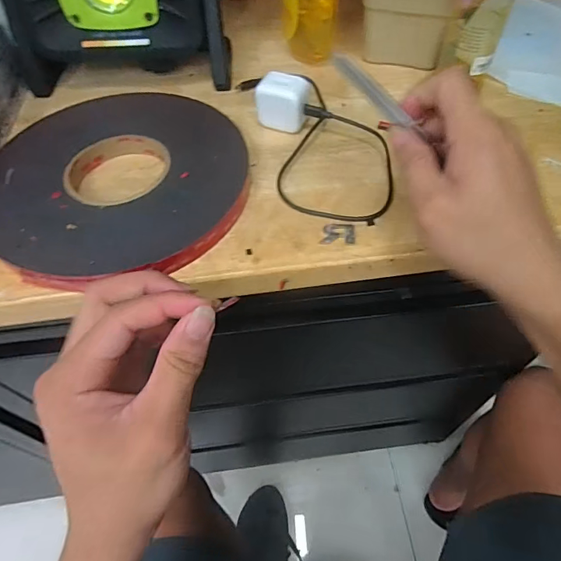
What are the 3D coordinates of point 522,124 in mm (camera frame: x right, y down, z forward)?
(241, -156, 384)

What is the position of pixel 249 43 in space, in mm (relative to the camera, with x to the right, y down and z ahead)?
(-36, -280, 473)

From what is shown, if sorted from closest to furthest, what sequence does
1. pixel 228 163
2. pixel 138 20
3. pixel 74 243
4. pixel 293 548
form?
pixel 74 243 < pixel 228 163 < pixel 138 20 < pixel 293 548

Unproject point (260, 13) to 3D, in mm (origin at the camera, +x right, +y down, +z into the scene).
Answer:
(-26, -346, 514)

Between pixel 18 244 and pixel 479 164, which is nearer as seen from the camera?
pixel 479 164

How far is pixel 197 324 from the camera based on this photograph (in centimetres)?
22.2

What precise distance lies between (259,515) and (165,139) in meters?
0.87

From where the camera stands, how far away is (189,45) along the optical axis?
1.291ft

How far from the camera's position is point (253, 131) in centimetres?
39.1

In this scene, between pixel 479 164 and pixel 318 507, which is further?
pixel 318 507

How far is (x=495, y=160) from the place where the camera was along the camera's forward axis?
0.680 feet

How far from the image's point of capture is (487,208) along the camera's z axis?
8.33 inches

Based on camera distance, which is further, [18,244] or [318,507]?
[318,507]

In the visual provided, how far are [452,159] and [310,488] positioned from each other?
956 millimetres

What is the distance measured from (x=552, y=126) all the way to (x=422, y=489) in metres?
0.85

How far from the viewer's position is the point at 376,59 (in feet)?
1.49

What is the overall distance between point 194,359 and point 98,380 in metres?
0.04

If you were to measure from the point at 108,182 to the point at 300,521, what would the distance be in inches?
34.86

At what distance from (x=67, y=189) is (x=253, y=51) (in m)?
0.27

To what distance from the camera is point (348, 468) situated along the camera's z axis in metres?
1.01

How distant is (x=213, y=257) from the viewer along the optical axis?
0.32 metres

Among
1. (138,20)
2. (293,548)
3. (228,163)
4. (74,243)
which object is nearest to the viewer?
(74,243)

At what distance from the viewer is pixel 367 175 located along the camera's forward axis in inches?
14.01
